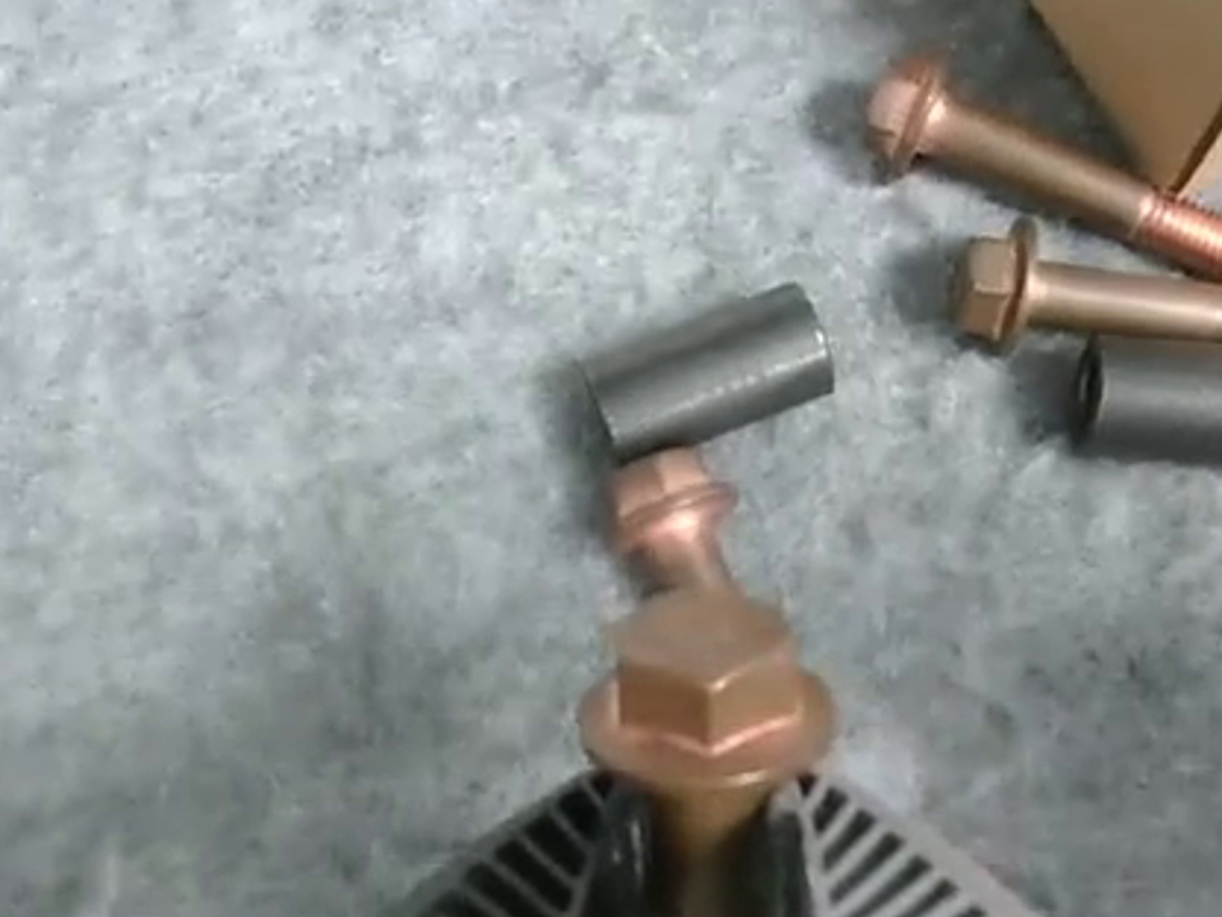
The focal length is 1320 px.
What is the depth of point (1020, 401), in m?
0.20
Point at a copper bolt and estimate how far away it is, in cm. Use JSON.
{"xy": [709, 730], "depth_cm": 10.7}
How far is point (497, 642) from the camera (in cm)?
19.3
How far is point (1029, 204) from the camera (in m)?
0.21
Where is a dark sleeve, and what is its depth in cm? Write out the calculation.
Location: (709, 371)
Edge pixels: (595, 416), (824, 333)
Span in pixels = sqrt((824 - 595)^2 + (416 - 333)^2) = 244 px
Real span ≈ 3.5 cm
Distance = focal length * real span / span in pixels = 1320 * 3.5 / 244 = 18.9 cm
